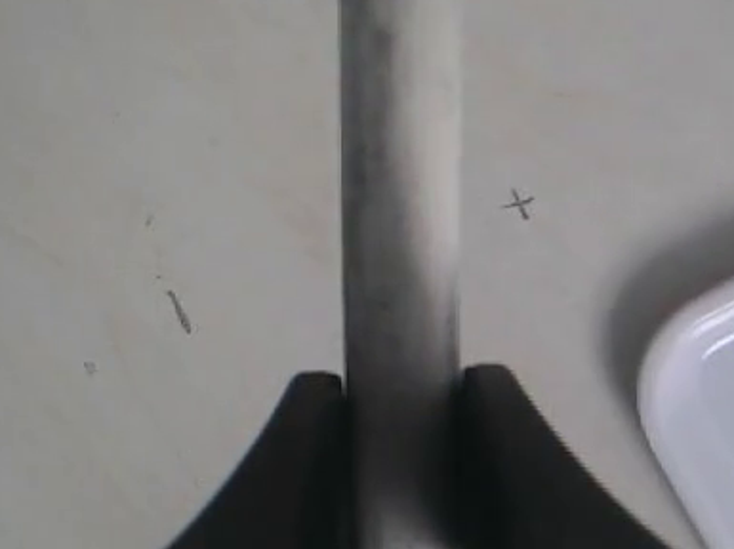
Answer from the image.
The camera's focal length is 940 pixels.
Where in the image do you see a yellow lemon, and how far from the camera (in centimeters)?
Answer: This photo doesn't show any yellow lemon.
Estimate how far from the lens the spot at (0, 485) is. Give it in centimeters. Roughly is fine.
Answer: It's 30 centimeters away.
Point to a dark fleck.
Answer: (178, 309)
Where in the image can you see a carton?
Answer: I can't find the carton in this picture.
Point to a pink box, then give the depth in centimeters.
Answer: This image doesn't seem to have a pink box in it.
